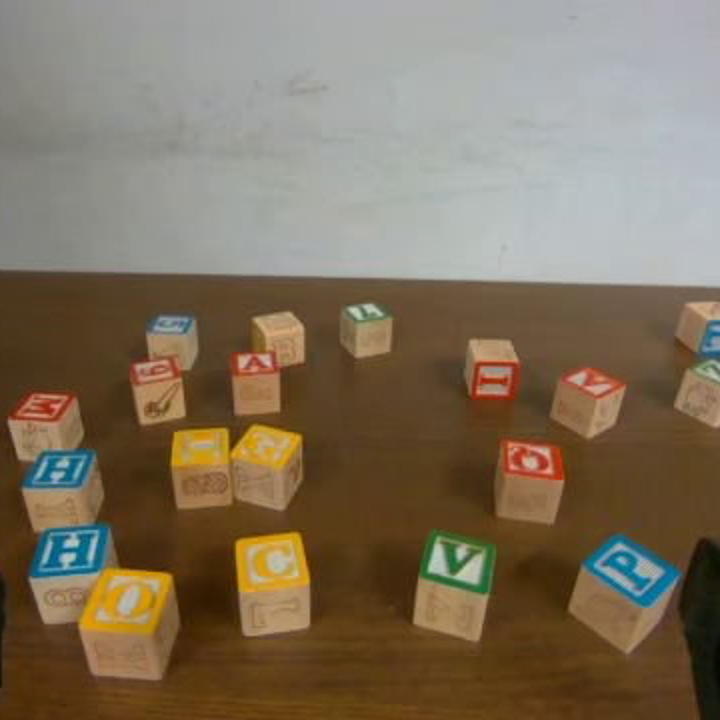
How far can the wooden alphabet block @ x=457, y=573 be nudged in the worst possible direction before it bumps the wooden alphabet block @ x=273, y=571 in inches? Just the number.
2
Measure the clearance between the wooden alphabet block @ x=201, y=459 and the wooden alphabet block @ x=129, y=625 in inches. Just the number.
3
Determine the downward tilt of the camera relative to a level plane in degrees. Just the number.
30
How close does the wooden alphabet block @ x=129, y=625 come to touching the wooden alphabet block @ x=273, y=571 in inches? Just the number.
1
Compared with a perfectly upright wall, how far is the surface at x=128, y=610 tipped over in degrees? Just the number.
89
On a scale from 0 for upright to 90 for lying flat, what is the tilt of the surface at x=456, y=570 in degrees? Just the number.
88
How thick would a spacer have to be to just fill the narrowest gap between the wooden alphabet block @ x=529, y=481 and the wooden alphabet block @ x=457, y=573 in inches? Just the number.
2
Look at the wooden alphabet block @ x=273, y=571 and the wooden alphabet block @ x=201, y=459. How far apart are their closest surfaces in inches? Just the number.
2
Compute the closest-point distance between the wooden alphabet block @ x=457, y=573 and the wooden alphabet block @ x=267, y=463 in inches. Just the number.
3
